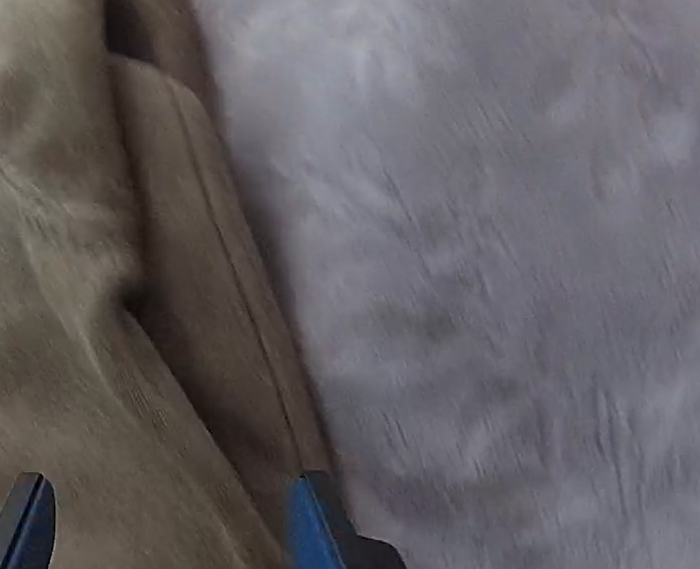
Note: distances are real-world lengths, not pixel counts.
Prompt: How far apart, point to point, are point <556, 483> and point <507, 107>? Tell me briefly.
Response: The distance is about 9.0 centimeters.

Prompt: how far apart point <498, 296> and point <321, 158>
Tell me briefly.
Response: About 6.4 centimeters, straight-line.

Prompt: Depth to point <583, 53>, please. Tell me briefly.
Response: It's roughly 13.5 centimeters from the lens.

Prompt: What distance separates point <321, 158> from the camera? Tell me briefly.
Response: The depth is 17.7 centimeters.

